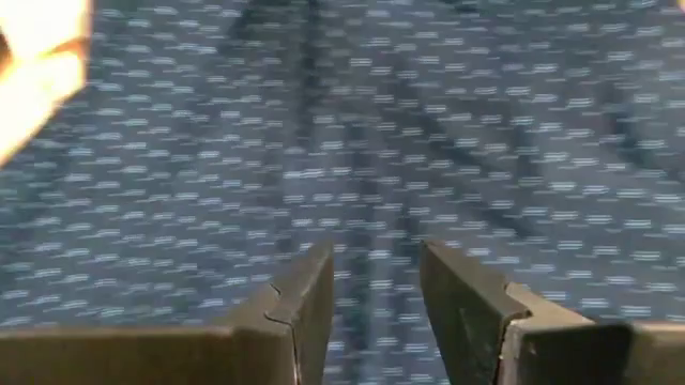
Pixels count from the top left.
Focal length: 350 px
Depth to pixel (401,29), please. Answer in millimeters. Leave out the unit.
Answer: 223
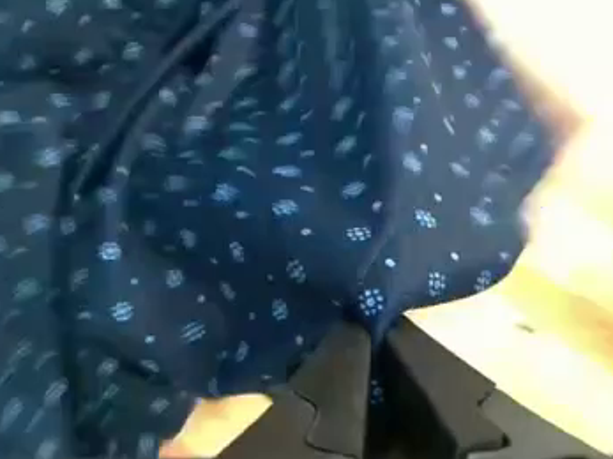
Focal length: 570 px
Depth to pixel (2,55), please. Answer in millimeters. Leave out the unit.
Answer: 168
